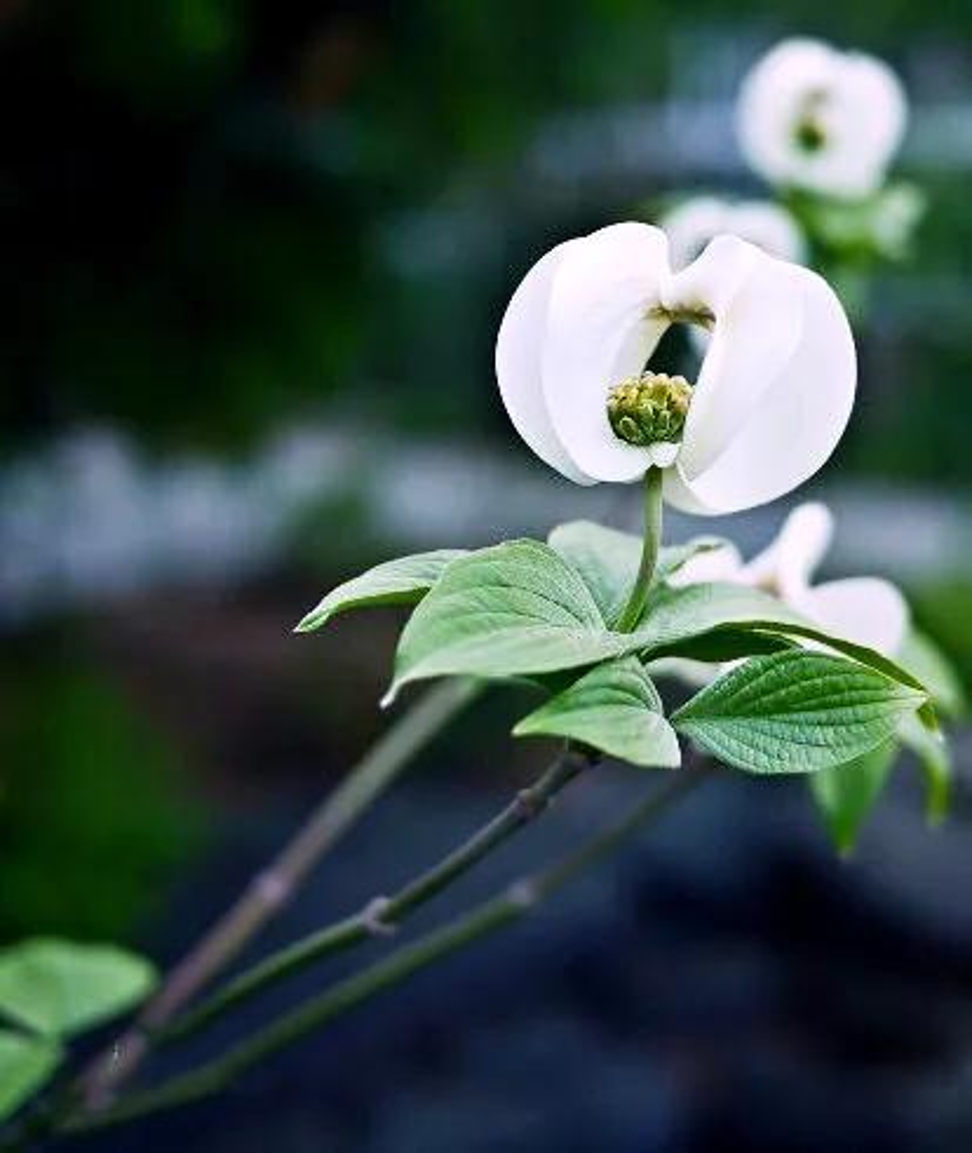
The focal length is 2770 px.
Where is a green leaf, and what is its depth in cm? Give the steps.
Pixel: (757, 618)
Opposite edges: (649, 604), (923, 686)
Size in pixels = sqrt((923 - 649)^2 + (686 - 604)^2) = 286 px
Real size ≈ 4.2 cm
Depth = focal length * real size / size in pixels = 2770 * 4.2 / 286 = 40.7 cm
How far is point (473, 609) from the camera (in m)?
0.376
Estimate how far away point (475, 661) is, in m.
0.367
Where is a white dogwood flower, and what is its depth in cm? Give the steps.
Pixel: (660, 416)
Opposite edges: (501, 336), (853, 398)
Size in pixels = sqrt((853 - 501)^2 + (398 - 336)^2) = 357 px
Real size ≈ 5.1 cm
Depth = focal length * real size / size in pixels = 2770 * 5.1 / 357 = 39.6 cm
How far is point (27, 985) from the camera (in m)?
0.587
